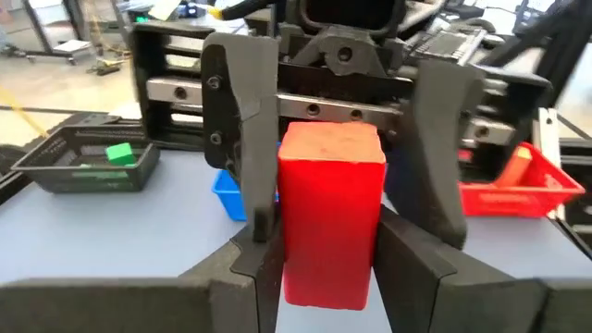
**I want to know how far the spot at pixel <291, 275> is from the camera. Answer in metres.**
0.100 metres, roughly.

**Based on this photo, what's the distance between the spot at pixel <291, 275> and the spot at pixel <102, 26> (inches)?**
Close to 207.9 inches.

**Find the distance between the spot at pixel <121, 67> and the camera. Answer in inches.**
Estimated at 138.3 inches.

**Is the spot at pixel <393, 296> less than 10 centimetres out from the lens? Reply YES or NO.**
YES

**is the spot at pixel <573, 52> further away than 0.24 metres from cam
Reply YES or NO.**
YES

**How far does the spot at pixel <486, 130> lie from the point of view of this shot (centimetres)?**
Roughly 14.4 centimetres.

